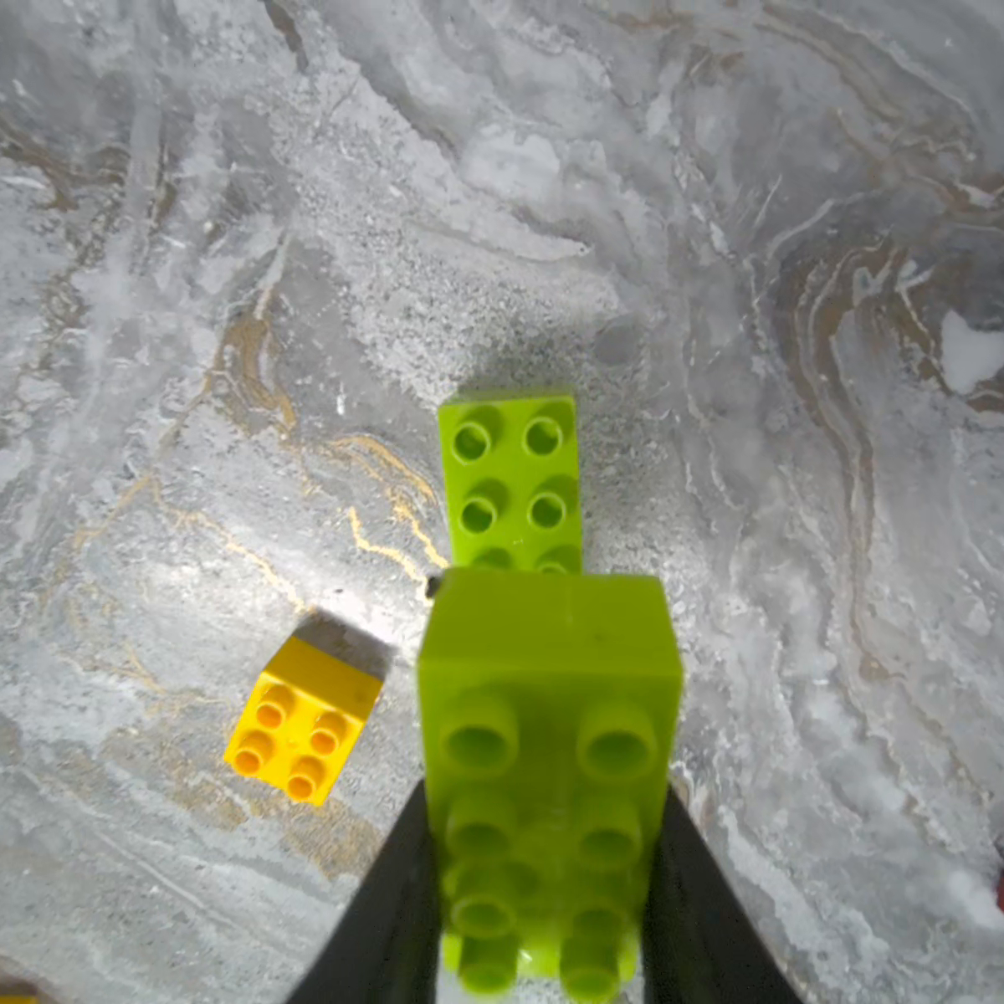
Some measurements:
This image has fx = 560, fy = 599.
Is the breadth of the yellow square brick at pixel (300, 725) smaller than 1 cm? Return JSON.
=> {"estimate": false}
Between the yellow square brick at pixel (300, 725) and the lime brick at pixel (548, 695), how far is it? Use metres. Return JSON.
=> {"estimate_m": 0.121}
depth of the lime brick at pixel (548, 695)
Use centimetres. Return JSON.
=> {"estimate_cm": 6.9}
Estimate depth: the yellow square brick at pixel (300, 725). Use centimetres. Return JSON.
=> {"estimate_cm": 16.0}
